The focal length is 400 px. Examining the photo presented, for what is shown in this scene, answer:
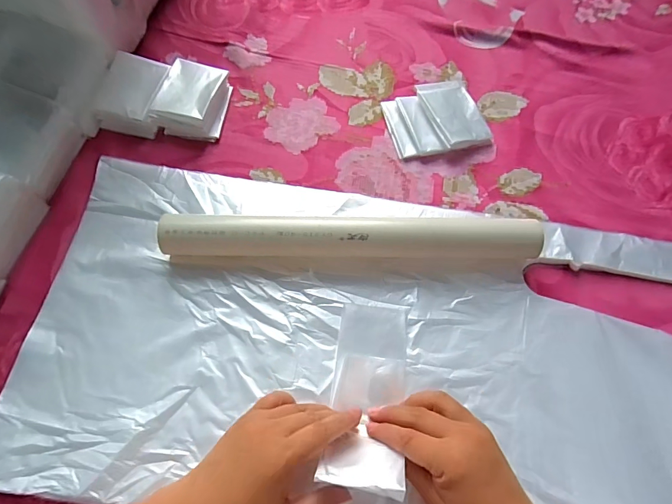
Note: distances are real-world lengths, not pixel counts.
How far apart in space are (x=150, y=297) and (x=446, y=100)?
39.4 cm

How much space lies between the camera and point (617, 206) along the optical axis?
0.436 m

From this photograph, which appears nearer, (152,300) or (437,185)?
(152,300)

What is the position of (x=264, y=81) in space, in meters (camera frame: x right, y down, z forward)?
(-0.089, -0.213, 0.495)

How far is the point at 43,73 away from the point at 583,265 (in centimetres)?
58.1

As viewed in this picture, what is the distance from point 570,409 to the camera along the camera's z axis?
0.350 m

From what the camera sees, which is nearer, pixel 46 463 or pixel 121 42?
pixel 46 463

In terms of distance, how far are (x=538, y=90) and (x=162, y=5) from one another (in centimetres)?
50.9

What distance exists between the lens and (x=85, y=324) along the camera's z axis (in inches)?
14.42

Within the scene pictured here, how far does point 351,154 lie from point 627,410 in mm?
363

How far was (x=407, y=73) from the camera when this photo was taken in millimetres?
510

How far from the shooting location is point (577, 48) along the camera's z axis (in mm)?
524

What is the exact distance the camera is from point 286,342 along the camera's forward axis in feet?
1.200

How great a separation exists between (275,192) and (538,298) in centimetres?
28.8

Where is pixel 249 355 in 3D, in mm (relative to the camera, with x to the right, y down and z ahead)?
(-79, 94, 361)

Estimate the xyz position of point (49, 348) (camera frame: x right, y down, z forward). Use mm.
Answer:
(-256, 86, 354)

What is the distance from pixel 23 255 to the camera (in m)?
0.390

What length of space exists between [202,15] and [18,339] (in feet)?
1.479

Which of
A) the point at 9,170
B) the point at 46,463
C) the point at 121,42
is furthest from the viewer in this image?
the point at 121,42

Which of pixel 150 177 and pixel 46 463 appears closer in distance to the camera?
pixel 46 463

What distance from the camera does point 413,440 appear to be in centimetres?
29.4

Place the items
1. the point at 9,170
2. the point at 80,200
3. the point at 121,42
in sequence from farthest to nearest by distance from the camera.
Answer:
the point at 121,42, the point at 80,200, the point at 9,170

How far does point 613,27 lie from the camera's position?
0.547m
